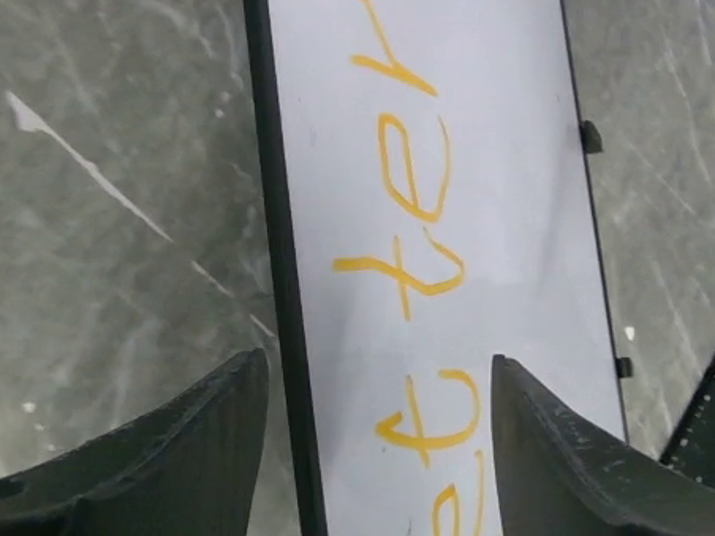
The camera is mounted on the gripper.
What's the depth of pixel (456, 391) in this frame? 24.3 cm
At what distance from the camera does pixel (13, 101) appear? 33.6 cm
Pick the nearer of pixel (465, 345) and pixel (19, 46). Pixel (465, 345)
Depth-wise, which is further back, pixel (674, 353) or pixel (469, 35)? Pixel (674, 353)
